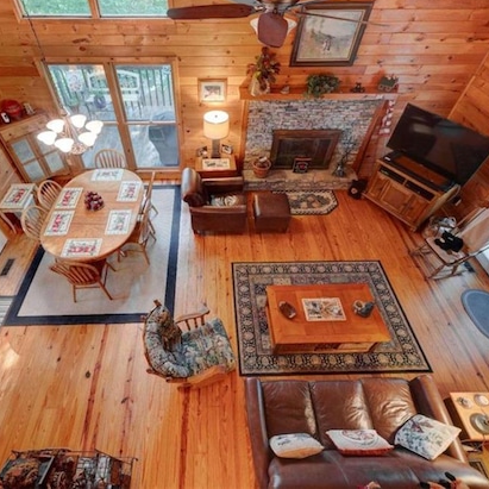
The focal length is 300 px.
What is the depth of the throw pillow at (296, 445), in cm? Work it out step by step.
Edges: (269, 447), (321, 444)
True size ≈ 37.9 cm
Size in pixels = √((321 - 269)² + (447 - 444)²) = 52 px
Distance from the camera = focal length · true size / size in pixels = 300 · 37.9 / 52 = 218.7 cm
